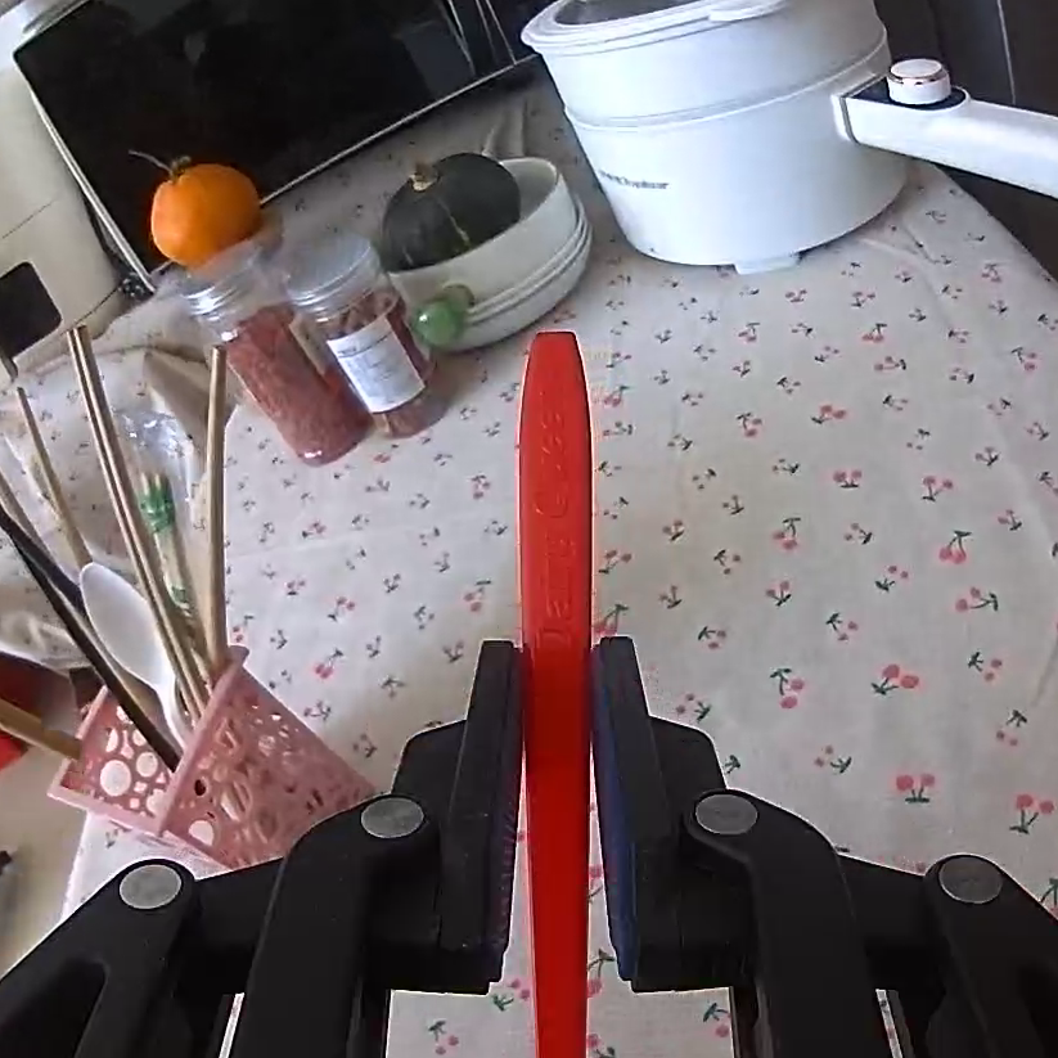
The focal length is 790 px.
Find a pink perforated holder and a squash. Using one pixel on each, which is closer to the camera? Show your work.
Pink perforated holder: at (259, 779), depth: about 25.7 cm
Squash: at (451, 205), depth: about 50.2 cm
Comparison: 25.7 < 50.2
Answer: pink perforated holder
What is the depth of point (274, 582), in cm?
44.0
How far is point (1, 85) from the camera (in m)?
0.54
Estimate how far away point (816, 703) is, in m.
0.27
